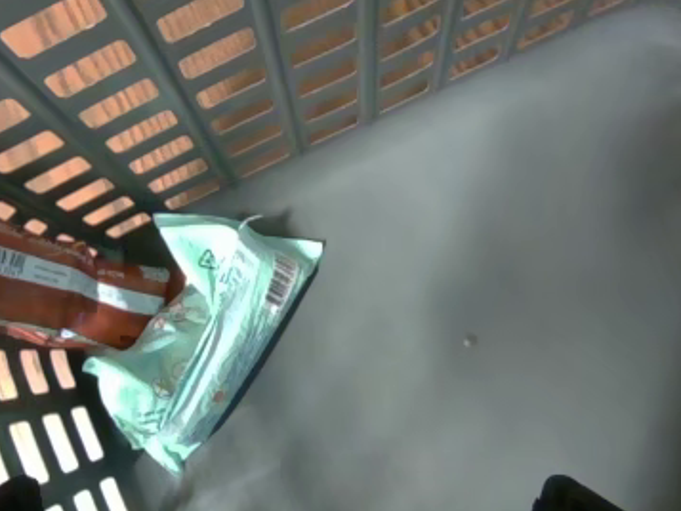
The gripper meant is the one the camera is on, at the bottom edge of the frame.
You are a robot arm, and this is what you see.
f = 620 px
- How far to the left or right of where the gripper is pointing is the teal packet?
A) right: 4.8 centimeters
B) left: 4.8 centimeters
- B
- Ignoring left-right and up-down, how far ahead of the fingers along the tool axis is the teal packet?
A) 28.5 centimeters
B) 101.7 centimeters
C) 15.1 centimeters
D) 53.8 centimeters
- C
